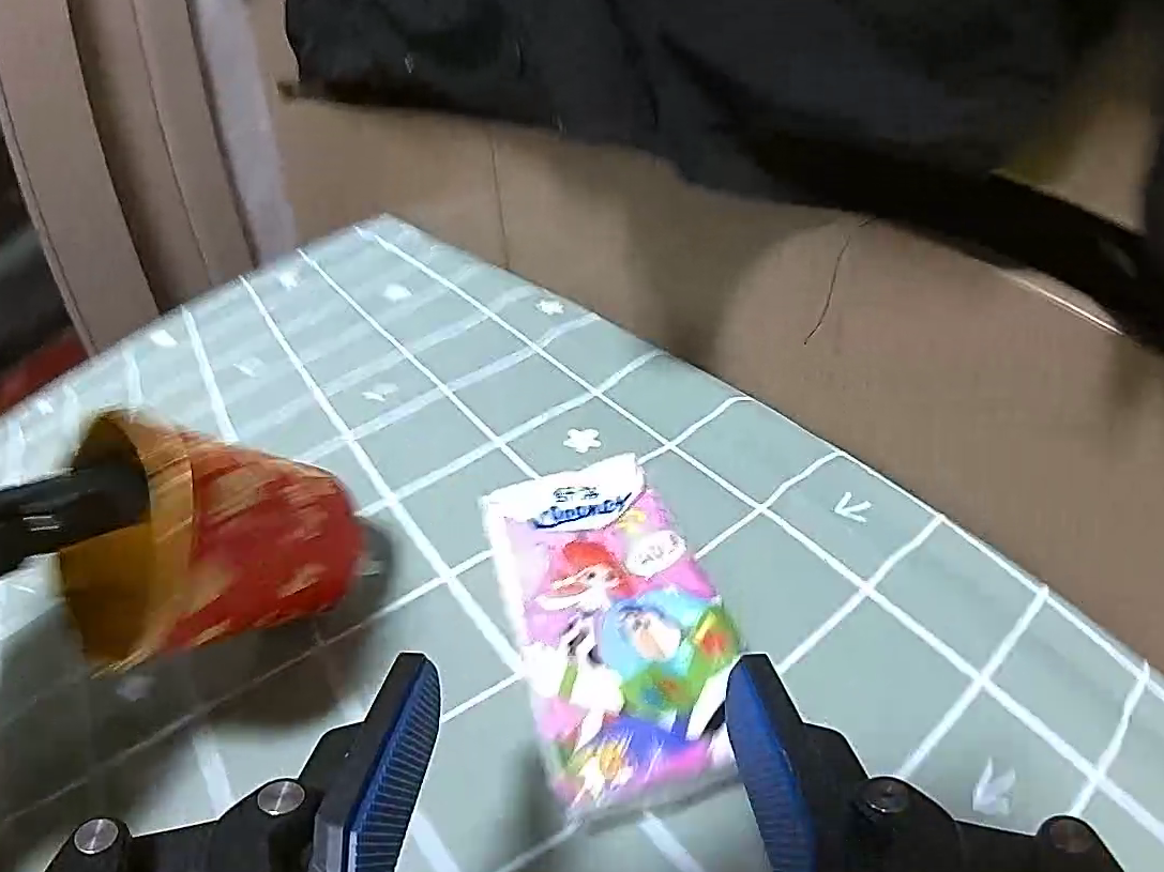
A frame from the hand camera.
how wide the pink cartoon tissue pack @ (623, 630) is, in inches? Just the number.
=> 2.2
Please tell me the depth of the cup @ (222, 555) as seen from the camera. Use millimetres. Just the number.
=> 151
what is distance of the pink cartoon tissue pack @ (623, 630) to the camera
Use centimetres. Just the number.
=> 16.6
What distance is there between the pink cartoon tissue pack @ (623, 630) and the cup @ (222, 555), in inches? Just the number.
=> 4.2
